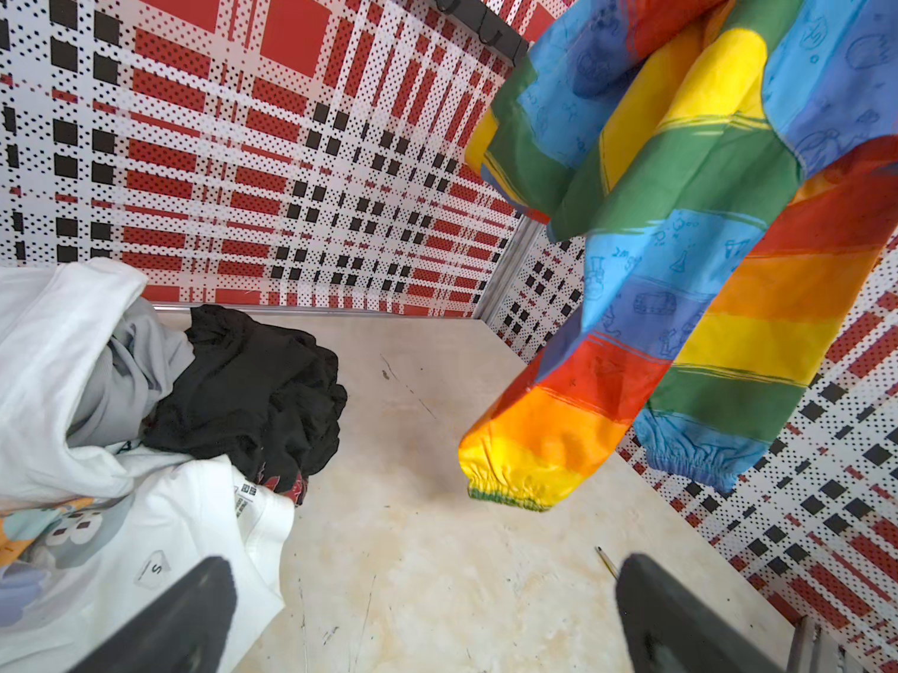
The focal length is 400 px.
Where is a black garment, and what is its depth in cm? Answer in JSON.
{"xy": [252, 406], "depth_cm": 32.4}
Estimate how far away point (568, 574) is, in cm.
46.4
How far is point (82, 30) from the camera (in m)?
0.375
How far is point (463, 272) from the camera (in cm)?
89.1
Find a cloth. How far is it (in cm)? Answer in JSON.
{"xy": [774, 90], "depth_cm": 22.7}
